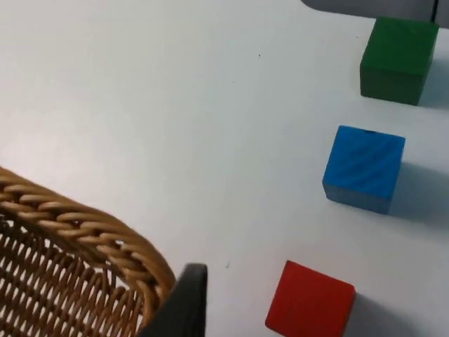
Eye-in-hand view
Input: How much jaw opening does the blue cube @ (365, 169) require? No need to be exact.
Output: 5 centimeters
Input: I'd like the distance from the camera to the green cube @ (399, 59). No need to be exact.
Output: 34 centimeters
